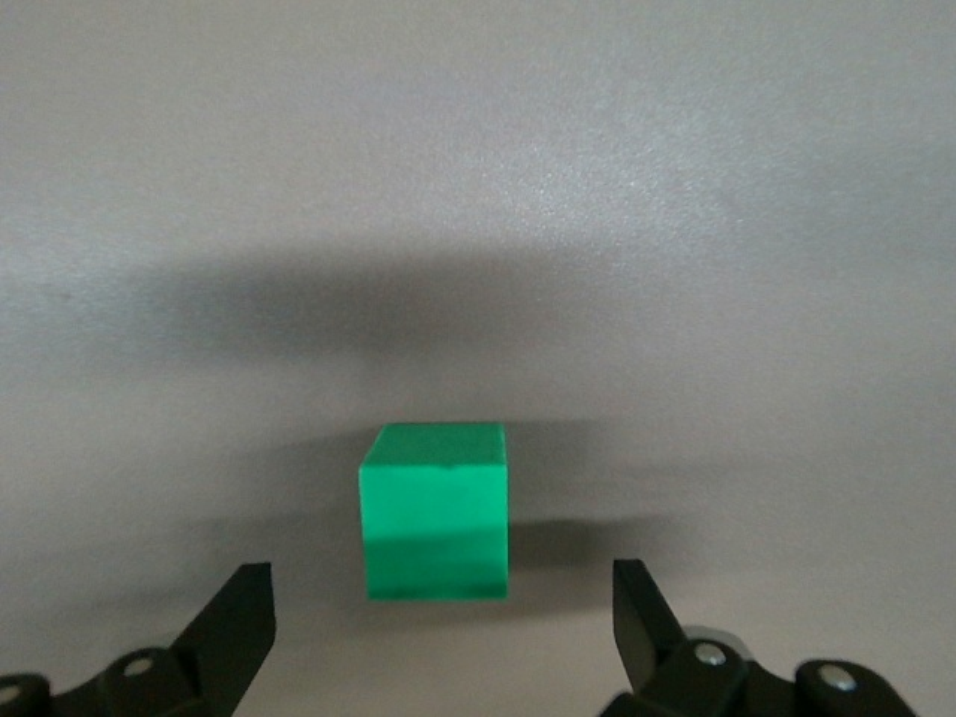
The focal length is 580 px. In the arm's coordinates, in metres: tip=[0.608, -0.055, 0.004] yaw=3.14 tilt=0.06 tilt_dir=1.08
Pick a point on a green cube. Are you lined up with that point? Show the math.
Green cube: at (438, 508)
Where the gripper would land: (447, 546)
Gap right in the image ≈ 0.001 m
Gap up in the image ≈ 0.029 m
Image right, in the arm's axes = (cos(yaw), sin(yaw)) = (cos(3.14), sin(3.14)) = (-1.000, 0.002)
Image up, in the arm's axes = (-sin(yaw), cos(yaw)) = (-0.002, -1.000)
Move = gap right × image right + gap up × image up = 0.001 × (-1.000, 0.002) + 0.029 × (-0.002, -1.000) = (-0.001, -0.029) m
Goal = tip + move = (0.608, -0.055) + (-0.001, -0.029) = (0.607, -0.084) m
Distance to move = √((-0.001)² + (-0.029)²) = 0.029 m
Lined up (within 0.02 m)? 0.029 ≥ 0.02, so no
